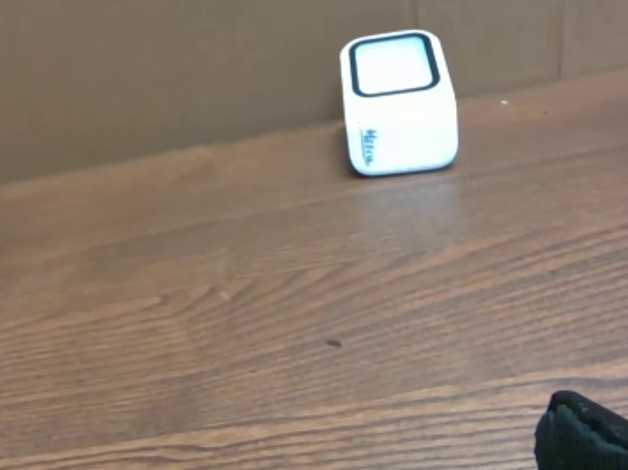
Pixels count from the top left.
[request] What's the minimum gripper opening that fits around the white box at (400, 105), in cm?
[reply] 9.0 centimeters.
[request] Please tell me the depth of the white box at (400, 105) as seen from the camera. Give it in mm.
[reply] 471 millimeters.
